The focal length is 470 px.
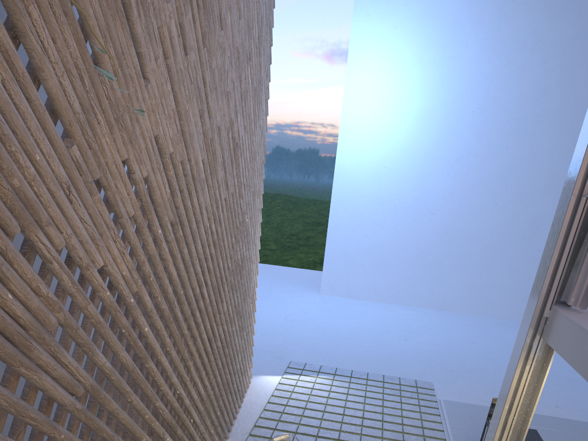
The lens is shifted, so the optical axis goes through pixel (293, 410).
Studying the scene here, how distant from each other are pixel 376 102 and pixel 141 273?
7331 mm

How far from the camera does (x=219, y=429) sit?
3.17 m

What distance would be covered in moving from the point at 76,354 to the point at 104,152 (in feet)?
1.66

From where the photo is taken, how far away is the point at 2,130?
784 millimetres

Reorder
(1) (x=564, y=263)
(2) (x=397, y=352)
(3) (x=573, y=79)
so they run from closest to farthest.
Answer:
(1) (x=564, y=263), (2) (x=397, y=352), (3) (x=573, y=79)

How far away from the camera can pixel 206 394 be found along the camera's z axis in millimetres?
2920

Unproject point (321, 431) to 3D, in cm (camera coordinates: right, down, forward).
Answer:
(23, 17, 386)

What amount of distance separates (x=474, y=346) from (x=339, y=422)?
3.43 m

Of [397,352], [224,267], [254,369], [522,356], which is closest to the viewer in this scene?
[522,356]

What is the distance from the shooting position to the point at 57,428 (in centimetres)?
107

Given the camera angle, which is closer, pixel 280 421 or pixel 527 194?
pixel 280 421

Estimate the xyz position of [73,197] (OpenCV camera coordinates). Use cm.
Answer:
(-48, -46, 103)

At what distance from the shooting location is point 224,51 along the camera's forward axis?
2165 millimetres

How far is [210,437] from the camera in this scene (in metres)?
3.23

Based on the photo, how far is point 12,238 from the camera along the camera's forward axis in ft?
3.05

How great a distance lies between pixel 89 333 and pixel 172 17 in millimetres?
1045

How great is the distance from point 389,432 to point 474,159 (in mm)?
5718

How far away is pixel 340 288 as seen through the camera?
8571mm

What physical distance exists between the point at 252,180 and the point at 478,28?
5852mm

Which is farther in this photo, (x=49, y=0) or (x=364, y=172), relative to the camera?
(x=364, y=172)

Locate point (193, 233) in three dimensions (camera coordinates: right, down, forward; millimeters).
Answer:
(-435, -764, 2038)

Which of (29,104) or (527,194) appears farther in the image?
(527,194)

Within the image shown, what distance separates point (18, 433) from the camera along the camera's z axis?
3.37ft
